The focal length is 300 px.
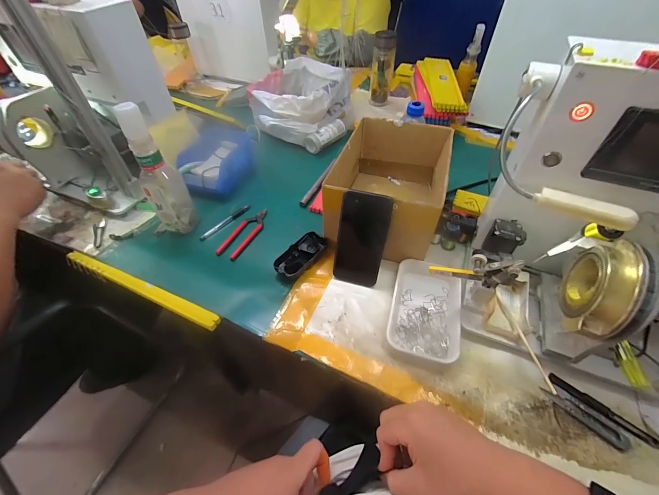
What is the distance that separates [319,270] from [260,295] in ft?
0.38

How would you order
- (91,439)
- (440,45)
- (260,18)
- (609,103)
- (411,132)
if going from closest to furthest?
(609,103), (411,132), (260,18), (91,439), (440,45)

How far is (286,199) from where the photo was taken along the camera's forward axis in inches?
27.70

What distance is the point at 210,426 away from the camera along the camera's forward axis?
1.16m

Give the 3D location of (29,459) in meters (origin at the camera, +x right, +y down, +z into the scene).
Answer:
(-0.977, 0.688, 0.981)

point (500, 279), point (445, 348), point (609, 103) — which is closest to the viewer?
point (609, 103)

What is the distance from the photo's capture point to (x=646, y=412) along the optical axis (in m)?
0.40

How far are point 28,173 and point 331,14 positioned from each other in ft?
4.41

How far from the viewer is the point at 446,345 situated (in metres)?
0.46

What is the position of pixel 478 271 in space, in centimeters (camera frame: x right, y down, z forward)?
(19.7, 3.2, 40.0)

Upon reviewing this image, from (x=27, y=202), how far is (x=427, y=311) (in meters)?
0.78

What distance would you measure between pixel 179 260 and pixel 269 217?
0.647 ft

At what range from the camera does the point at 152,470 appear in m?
1.06

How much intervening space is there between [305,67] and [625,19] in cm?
75.9

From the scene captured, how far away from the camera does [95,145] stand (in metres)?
0.60

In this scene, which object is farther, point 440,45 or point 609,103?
point 440,45

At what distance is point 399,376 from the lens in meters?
0.43

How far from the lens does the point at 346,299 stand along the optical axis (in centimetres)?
52.1

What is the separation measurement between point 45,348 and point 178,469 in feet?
2.24

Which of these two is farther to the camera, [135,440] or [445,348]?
[135,440]

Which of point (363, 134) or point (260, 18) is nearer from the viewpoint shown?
point (363, 134)

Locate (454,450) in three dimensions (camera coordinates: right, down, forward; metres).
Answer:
(0.127, 0.205, 0.306)

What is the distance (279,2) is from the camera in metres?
1.06
